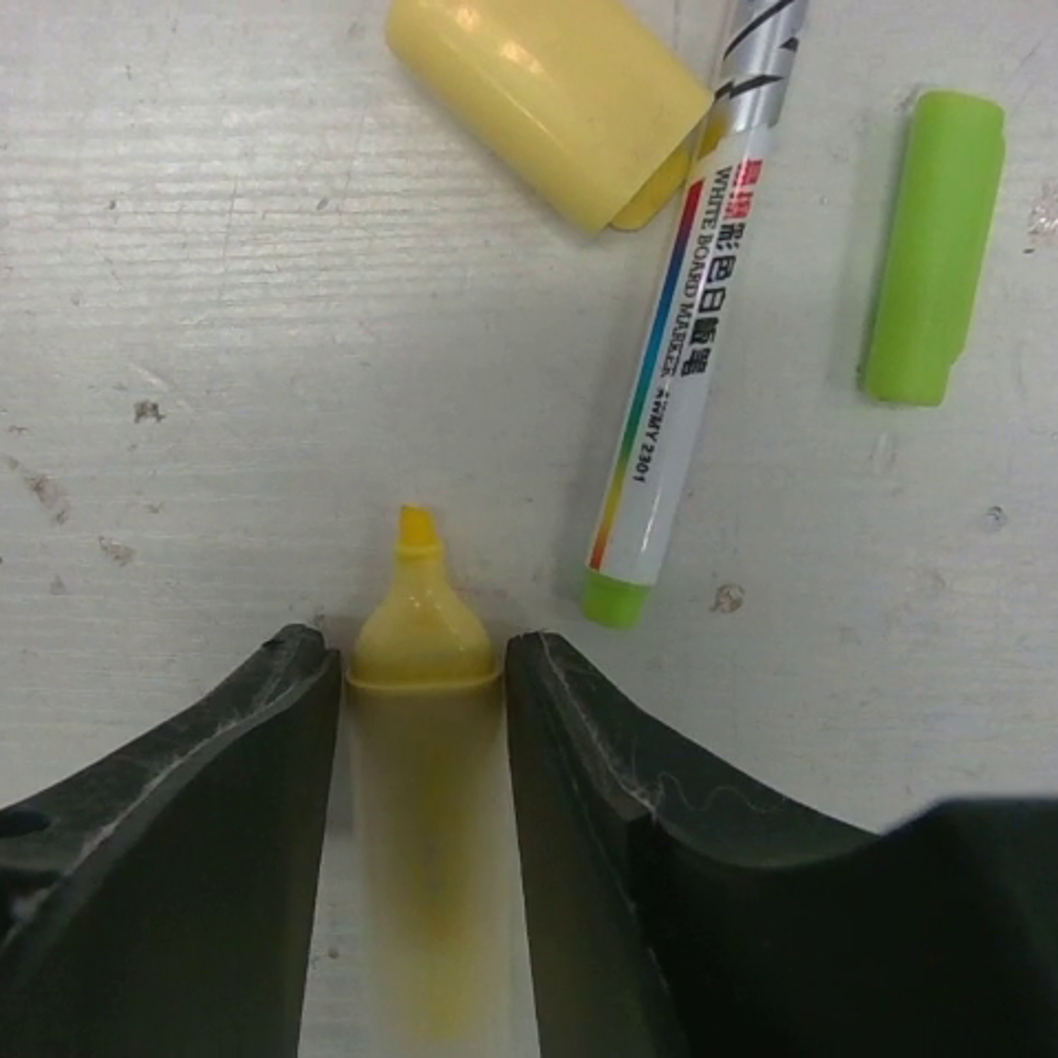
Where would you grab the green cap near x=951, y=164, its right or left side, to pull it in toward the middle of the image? Left.
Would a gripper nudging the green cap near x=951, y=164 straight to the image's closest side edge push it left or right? Right.
